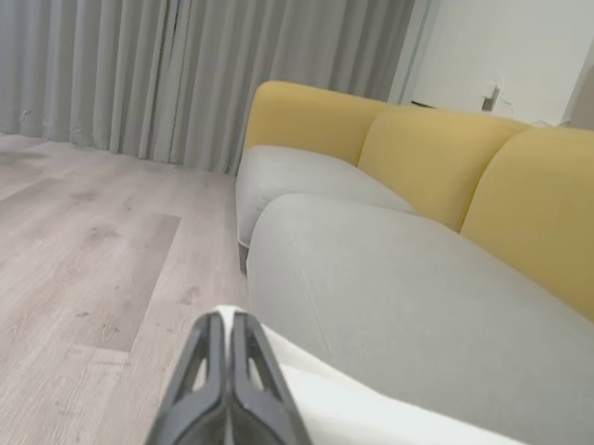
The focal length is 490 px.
**Does point [25, 136] appear closer to the camera than point [441, 292] in this picture? Yes or no?**
no

**Verify: point [131, 258] has smaller depth from the camera than point [26, 132]. Yes or no?**
yes

**Is point [69, 165] less than 100 cm from the camera? Yes or no?**
no

